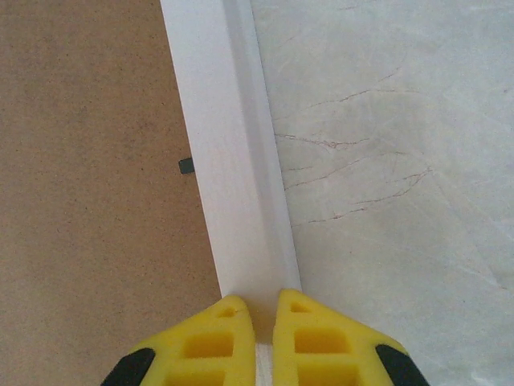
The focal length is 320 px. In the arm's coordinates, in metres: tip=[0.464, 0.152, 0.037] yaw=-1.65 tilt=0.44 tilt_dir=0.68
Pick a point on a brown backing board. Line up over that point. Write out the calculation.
Brown backing board: at (106, 263)
Going straight down, the gripper lands at: (278, 281)
Error right in the picture ≈ -0.080 m
Error up in the picture ≈ -0.002 m
Picture right, in the arm's axes = (cos(yaw), sin(yaw)) = (cos(-1.65), sin(-1.65)) = (-0.079, -0.997)
Picture up, in the arm's axes = (-sin(yaw), cos(yaw)) = (0.997, -0.079)
Move = error right · picture right + error up · picture up = -0.080 · (-0.079, -0.997) + (-0.002) · (0.997, -0.079) = (0.004, 0.080) m
Goal = tip + move = (0.464, 0.152) + (0.004, 0.080) = (0.468, 0.232) m
Distance to move = √(0.004² + 0.080²) = 0.080 m
Already lined up (within 0.02 m)? 0.080 ≥ 0.02, so no
